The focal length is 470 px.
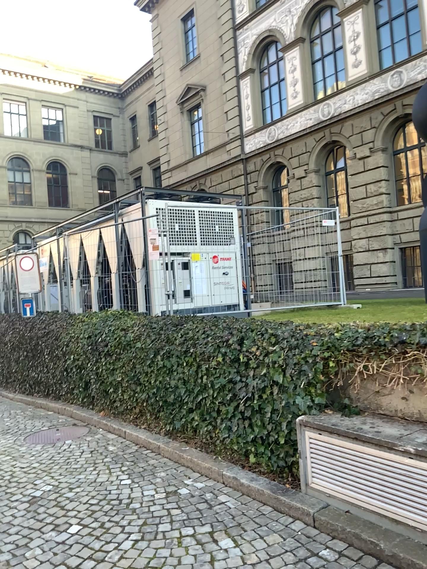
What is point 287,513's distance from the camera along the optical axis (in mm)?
3131

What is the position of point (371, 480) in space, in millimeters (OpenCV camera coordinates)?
(964, 1226, 2865)

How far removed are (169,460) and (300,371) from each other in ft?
5.09

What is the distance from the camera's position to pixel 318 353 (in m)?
3.48

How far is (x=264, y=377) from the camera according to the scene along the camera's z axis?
382 cm

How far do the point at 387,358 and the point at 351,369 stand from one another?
0.31 metres

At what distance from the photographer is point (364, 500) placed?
2.92 meters

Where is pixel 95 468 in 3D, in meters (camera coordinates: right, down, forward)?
(-1.03, 1.69, 4.18)

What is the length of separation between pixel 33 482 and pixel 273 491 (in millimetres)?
2051

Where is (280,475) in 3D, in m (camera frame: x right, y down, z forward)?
(0.51, 1.49, 3.56)

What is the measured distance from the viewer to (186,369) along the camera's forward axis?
4.70m

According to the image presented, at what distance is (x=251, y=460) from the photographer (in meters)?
3.79

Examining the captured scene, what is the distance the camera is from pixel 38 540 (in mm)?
3107

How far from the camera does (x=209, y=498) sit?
3.47 metres

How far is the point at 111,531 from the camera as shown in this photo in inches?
123
